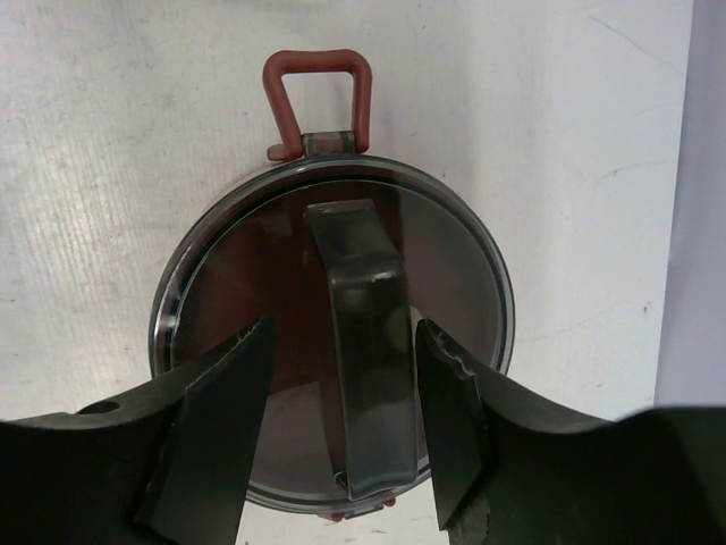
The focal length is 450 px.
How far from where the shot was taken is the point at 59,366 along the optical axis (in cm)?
28.1

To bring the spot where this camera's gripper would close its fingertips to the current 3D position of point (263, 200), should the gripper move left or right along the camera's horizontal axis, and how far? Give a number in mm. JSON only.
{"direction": "left", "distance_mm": 27}

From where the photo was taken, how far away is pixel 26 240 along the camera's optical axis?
0.856 ft

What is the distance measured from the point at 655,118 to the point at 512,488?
403mm

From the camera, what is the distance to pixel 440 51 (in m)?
0.302

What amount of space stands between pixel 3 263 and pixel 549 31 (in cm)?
39.3

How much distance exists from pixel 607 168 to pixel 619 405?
0.745 ft

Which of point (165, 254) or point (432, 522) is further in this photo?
point (432, 522)

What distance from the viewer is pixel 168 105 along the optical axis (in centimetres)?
26.5

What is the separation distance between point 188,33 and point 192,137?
59 mm

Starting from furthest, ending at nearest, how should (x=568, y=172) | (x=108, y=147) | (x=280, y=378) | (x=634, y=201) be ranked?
(x=634, y=201) > (x=568, y=172) > (x=108, y=147) > (x=280, y=378)

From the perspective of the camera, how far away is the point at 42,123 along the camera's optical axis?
250mm

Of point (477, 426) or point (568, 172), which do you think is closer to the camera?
point (477, 426)

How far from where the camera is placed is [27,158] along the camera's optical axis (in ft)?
0.827

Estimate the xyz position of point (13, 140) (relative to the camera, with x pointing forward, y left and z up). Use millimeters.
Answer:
(248, 198, 79)

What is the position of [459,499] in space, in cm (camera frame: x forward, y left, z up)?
(8.9, -1.9, -4.4)

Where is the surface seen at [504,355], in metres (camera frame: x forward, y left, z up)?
(0.187, -0.059, -0.032)

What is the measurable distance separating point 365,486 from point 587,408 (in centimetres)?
34.6

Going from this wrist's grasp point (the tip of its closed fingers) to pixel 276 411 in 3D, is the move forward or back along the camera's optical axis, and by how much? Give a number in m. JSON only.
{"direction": "forward", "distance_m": 0.021}

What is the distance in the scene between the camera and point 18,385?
27.7cm

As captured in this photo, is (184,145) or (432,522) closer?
(184,145)

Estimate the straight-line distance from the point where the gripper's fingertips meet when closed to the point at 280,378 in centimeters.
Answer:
3.7

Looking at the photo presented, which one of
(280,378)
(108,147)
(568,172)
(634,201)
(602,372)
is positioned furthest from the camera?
(602,372)

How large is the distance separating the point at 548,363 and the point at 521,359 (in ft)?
0.096

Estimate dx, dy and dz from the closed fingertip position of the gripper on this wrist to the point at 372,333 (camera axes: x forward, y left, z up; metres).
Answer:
(-0.019, -0.009, 0.001)

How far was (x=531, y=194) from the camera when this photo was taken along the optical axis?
1.135ft

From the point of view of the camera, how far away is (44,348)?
0.277 meters
